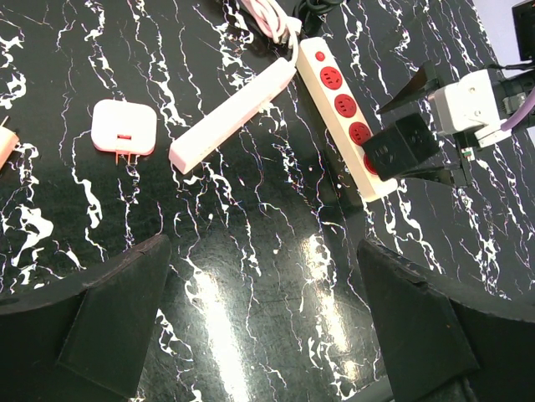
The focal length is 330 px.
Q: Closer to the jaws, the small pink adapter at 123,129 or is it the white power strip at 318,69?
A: small pink adapter
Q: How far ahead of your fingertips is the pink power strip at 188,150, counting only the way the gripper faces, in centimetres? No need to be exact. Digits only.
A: 19
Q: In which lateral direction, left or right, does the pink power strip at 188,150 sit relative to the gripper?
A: left
